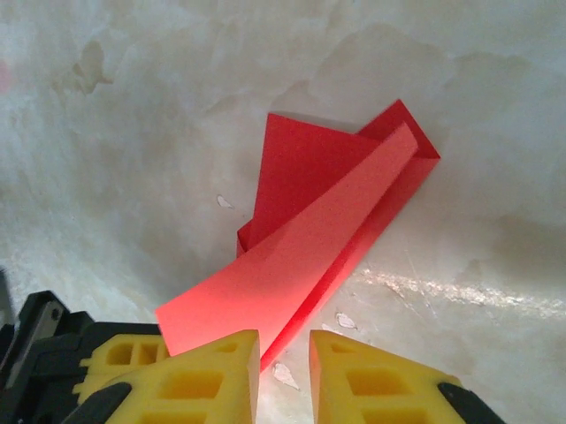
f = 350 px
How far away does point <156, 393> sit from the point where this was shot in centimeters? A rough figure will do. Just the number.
6
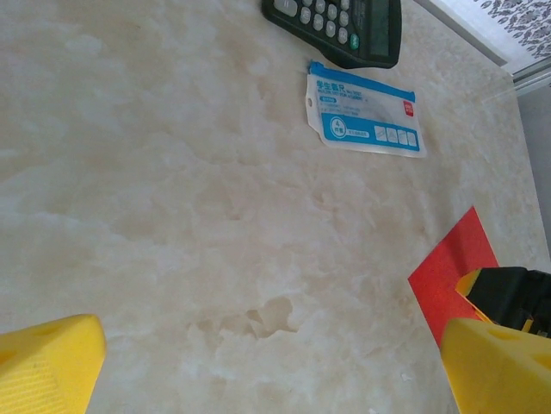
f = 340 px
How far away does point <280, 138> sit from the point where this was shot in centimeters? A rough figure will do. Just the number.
29
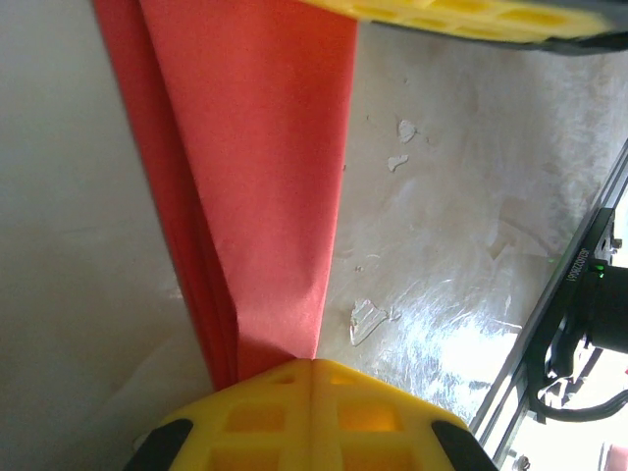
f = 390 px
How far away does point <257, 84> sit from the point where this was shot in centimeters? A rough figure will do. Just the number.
7
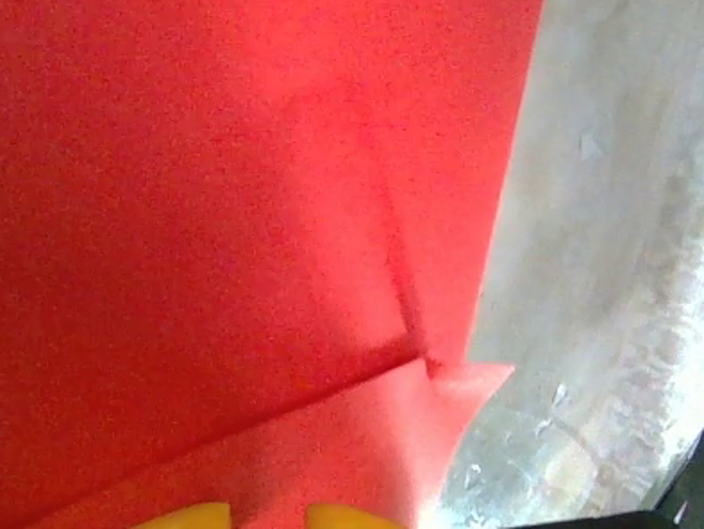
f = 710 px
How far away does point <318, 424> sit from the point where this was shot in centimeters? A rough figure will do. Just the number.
10
